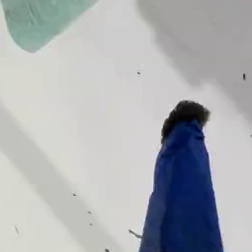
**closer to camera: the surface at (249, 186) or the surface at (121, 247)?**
surface at (249, 186)

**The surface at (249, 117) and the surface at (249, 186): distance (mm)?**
34

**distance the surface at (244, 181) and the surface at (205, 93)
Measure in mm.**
43

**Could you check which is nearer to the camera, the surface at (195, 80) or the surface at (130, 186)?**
surface at (195, 80)

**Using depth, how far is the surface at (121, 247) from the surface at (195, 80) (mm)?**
120

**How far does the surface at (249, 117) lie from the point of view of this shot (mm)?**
190

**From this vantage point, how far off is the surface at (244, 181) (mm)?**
206

